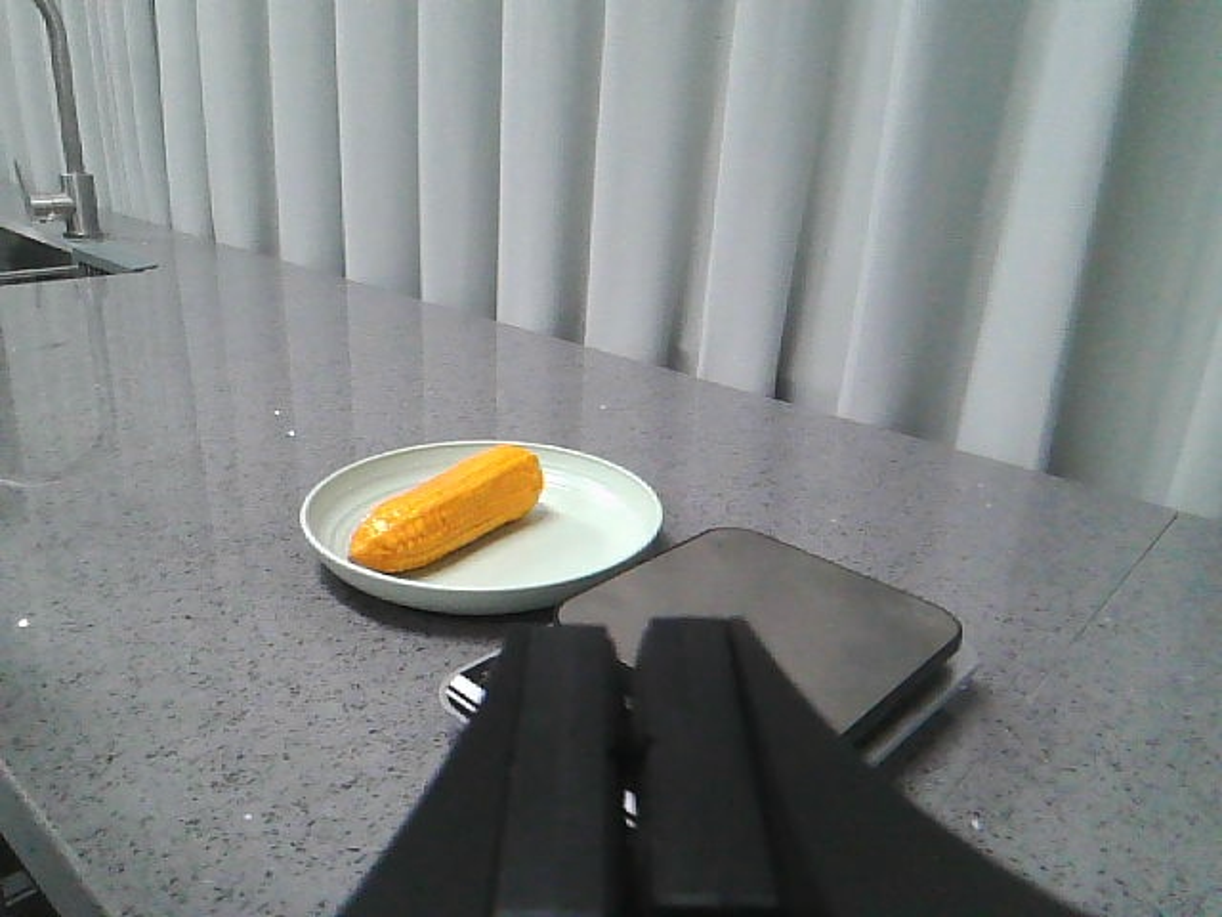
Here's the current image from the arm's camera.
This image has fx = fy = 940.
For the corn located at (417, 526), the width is 1.7 inches.
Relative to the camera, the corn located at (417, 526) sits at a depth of 19.2 inches.
